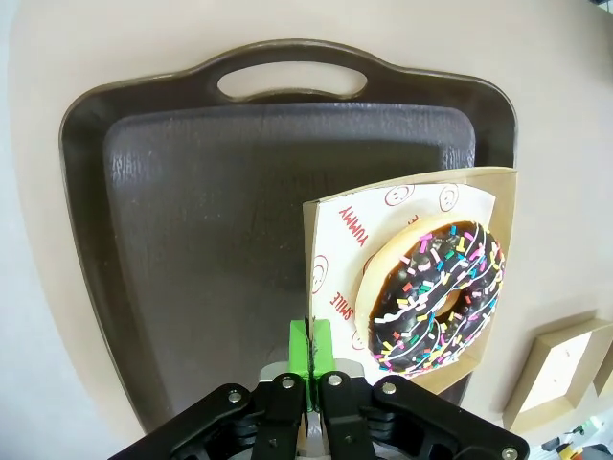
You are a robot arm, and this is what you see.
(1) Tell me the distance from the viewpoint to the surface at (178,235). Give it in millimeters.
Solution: 220mm.
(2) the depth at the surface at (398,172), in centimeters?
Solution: 21.8cm.
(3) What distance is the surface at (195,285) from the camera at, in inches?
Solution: 9.2in.
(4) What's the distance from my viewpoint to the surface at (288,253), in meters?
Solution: 0.230m.
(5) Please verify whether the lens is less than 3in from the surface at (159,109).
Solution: No.
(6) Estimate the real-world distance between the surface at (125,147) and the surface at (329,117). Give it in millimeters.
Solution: 131mm.
